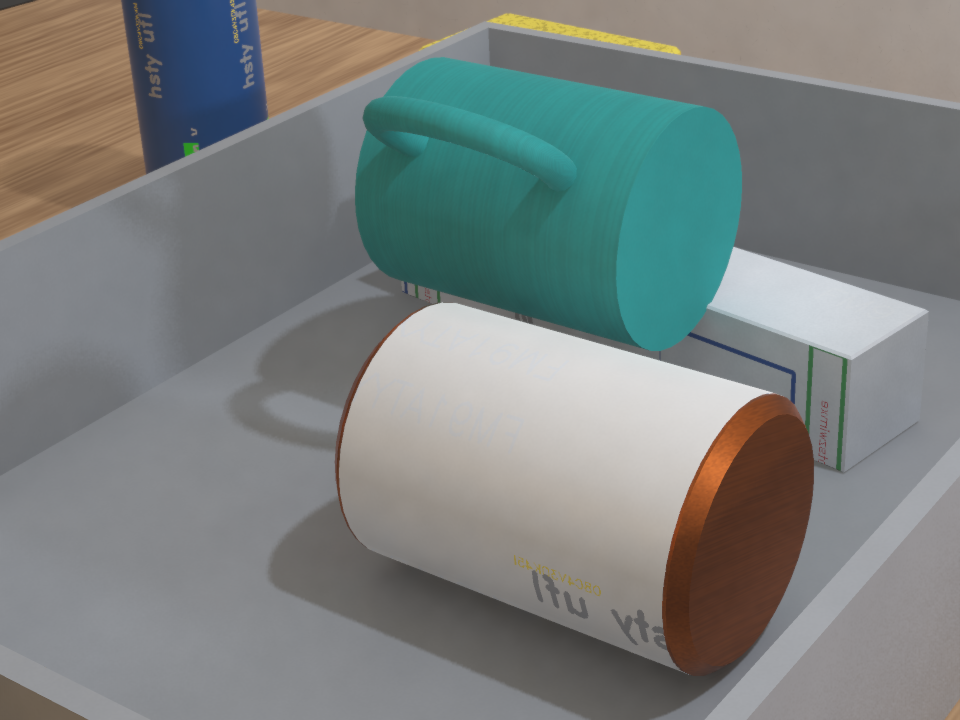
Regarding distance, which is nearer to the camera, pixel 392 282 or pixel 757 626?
pixel 757 626

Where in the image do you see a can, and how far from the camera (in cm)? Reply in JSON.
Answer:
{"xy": [578, 482], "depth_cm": 42.2}

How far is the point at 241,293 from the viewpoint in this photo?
62.5 cm

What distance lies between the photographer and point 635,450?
0.42m

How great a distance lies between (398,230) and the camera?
0.54 metres

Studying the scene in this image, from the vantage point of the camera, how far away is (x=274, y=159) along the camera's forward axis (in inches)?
24.47

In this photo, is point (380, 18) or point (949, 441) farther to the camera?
point (380, 18)

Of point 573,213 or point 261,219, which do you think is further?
point 261,219

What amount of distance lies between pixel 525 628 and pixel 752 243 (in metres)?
0.26

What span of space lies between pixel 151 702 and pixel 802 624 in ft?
0.60

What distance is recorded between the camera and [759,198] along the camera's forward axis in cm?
66.4

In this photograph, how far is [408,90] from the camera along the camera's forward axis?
54.1 centimetres

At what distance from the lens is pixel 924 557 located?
38.7cm

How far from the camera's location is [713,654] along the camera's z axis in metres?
0.43

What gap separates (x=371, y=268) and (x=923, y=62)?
0.45 m

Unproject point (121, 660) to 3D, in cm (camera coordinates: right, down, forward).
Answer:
(-9.6, 8.0, 46.4)

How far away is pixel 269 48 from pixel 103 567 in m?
0.50

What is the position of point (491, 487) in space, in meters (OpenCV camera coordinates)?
(0.003, 0.032, 0.435)
